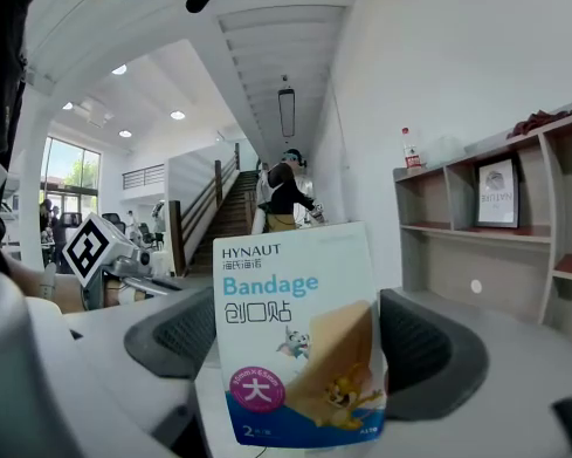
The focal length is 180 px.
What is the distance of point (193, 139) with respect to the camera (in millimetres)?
4396

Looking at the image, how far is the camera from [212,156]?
4.44 metres

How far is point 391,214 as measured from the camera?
1031 millimetres

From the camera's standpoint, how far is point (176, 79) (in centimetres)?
266.6

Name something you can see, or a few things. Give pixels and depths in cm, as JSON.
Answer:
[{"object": "bandage box", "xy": [293, 333], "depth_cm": 7.6}]

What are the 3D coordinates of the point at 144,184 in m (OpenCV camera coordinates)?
(-4.264, -1.216, 4.432)

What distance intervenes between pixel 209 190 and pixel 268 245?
4604mm

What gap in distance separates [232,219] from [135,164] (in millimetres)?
3846

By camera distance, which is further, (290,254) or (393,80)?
(393,80)

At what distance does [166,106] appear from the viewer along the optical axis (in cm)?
342.4

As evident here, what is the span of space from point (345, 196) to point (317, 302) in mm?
2007

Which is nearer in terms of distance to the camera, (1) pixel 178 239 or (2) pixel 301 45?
(2) pixel 301 45

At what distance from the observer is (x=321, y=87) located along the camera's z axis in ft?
6.82

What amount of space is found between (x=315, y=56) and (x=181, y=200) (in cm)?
323.2

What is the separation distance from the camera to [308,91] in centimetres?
218.1

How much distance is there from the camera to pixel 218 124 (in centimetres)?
450.4

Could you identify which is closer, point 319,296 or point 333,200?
point 319,296

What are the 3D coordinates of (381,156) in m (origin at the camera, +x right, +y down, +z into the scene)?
(0.639, -0.472, 1.019)
